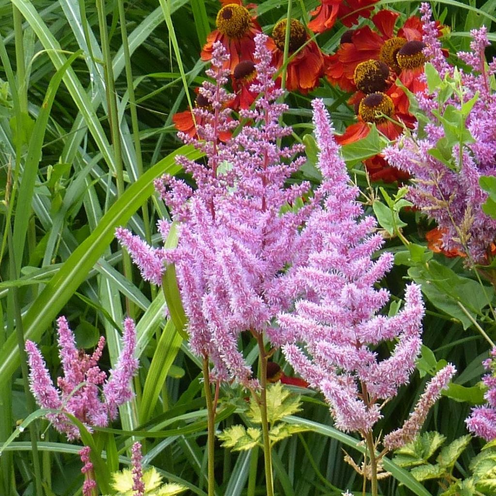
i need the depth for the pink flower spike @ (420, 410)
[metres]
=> 0.974 m, roughly.
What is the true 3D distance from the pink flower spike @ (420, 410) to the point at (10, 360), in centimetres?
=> That's roughly 48.7 cm.
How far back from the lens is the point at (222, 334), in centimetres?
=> It's about 99.5 cm away.
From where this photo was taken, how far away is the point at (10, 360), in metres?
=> The point at (10, 360) sits about 1.290 m away.
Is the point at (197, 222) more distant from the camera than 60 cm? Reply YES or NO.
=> YES
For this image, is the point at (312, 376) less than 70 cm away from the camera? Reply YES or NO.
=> NO
